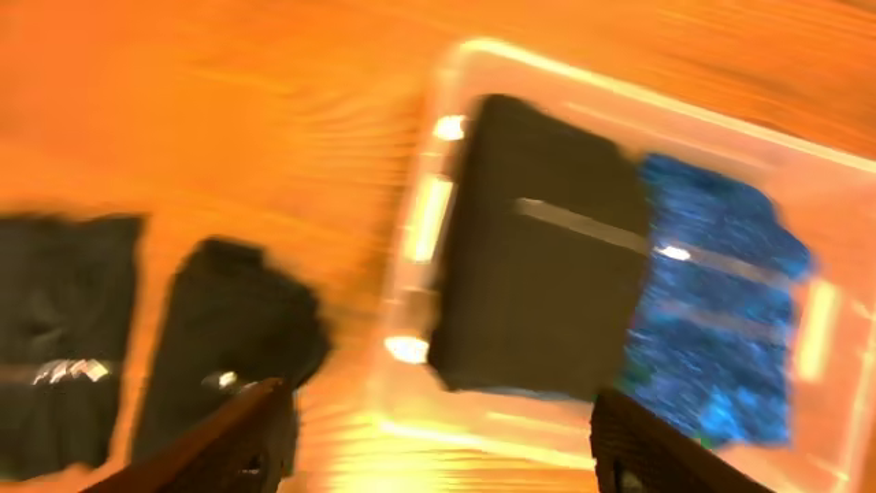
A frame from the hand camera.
Prompt: The black garment @ 542,259 left of the jaws?
Response: No

Prompt: From the camera's view, to reach the container @ 816,180, which way must the black garment @ 542,259 travel horizontally?
Response: Right

Prompt: left or right: which way does the blue sparkly garment @ 713,323 go to reach the black garment @ 542,259?
Response: Left

Prompt: Advancing 0.4 metres: do the gripper fingertips pass the container @ 816,180?
Response: Yes

